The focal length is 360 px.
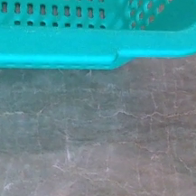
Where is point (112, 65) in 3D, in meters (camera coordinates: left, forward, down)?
(-0.011, 0.271, -0.024)

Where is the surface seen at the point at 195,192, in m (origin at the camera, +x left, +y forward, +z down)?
(-0.072, 0.253, 0.070)

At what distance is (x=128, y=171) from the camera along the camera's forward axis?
253 millimetres

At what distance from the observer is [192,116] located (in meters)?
0.273

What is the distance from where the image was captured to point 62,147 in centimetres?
25.3

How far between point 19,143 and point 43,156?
18 millimetres

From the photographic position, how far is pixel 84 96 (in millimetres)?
268

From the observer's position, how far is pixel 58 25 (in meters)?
0.280

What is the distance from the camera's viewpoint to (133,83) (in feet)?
0.905

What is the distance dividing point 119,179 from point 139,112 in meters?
0.053

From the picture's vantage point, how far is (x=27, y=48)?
0.159 metres

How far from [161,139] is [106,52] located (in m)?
0.121

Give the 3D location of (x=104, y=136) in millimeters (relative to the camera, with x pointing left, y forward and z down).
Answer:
(-5, 259, 28)

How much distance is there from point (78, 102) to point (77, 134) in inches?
0.93

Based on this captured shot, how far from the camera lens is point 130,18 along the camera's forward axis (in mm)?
274

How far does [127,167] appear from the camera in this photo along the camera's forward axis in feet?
0.832

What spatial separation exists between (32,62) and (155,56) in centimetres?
5.6
